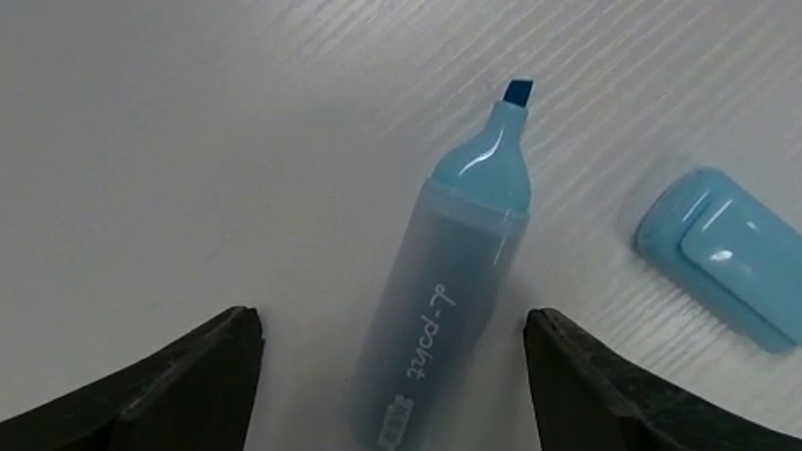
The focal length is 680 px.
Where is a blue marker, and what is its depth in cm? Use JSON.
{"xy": [470, 216], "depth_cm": 13.4}
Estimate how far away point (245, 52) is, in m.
0.140
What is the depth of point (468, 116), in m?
0.142
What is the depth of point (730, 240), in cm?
13.1
